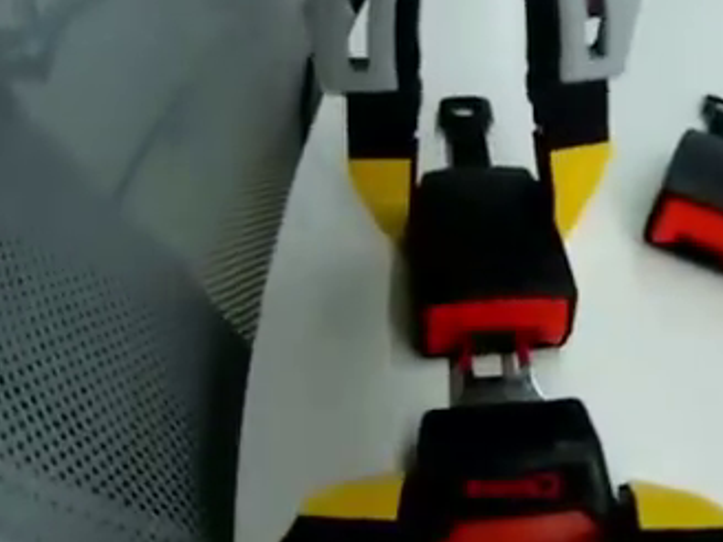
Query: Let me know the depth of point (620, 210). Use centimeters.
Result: 17.6 centimeters
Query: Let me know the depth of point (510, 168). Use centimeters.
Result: 16.9 centimeters
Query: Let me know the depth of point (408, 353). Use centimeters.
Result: 15.5 centimeters
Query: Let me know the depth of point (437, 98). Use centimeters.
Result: 25.3 centimeters
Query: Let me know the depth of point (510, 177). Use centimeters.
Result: 16.4 centimeters
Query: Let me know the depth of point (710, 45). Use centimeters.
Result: 27.8 centimeters
